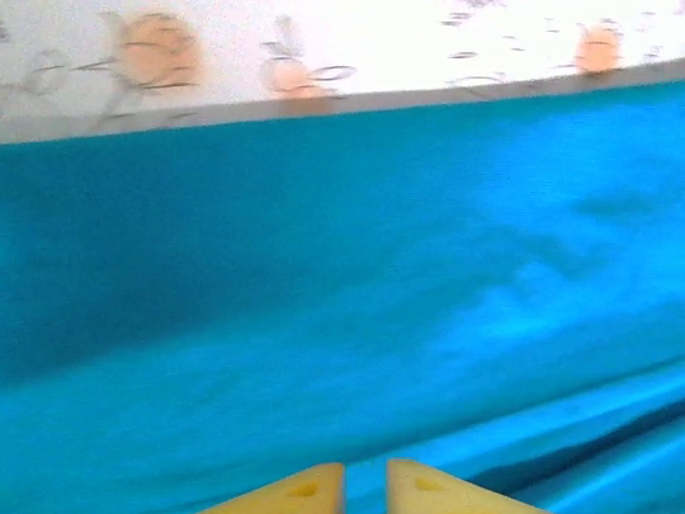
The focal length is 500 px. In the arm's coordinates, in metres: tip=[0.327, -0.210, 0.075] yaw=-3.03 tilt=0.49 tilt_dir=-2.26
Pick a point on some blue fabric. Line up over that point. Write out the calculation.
Blue fabric: pixel (502, 295)
Going straight down, the gripper lands at: (301, 407)
Error right in the picture ≈ 0.067 m
Error up in the picture ≈ 0.029 m
Picture right, in the arm's axes = (cos(yaw), sin(yaw)) = (cos(-3.03), sin(-3.03)) = (-0.994, -0.111)
Picture up, in the arm's axes = (-sin(yaw), cos(yaw)) = (0.111, -0.994)
Move = error right * picture right + error up * picture up = 0.067 * (-0.994, -0.111) + 0.029 * (0.111, -0.994) = (-0.063, -0.036) m
Target = tip + move = (0.327, -0.210) + (-0.063, -0.036) = (0.264, -0.246) m
Length of the move = sqrt((-0.063)^2 + (-0.036)^2) = 0.073 m
Lined up to begin with (within 0.02 m)? 0.073 >= 0.02, so no
